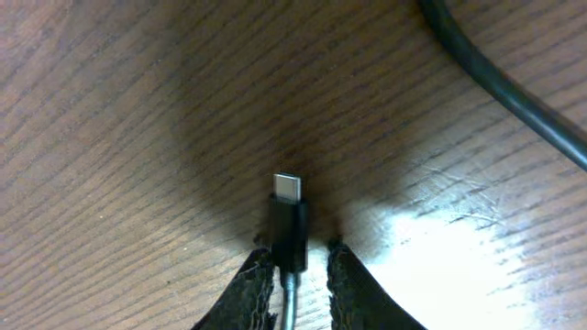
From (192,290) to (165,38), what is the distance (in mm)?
87

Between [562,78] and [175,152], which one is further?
[175,152]

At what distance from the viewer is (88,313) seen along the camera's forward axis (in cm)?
12.5

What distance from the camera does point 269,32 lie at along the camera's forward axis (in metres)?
0.075

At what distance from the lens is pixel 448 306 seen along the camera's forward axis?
0.098 metres

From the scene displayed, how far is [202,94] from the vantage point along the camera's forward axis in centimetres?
8.3

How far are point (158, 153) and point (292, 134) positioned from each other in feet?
0.140

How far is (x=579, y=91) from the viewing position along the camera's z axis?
6.9 centimetres

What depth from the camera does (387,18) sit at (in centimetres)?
7.0

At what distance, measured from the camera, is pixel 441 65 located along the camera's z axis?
0.072 metres

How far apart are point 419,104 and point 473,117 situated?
14mm

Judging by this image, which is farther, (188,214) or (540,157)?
(188,214)

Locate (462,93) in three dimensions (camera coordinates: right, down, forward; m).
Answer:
(0.043, -0.018, 0.073)

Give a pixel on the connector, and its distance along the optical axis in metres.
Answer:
(288, 213), 0.089 metres

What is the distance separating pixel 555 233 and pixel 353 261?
5.8 cm

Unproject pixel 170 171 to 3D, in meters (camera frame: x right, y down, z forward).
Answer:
(-0.038, 0.003, 0.094)

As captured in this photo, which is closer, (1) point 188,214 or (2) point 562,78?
(2) point 562,78

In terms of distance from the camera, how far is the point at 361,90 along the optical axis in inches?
3.02
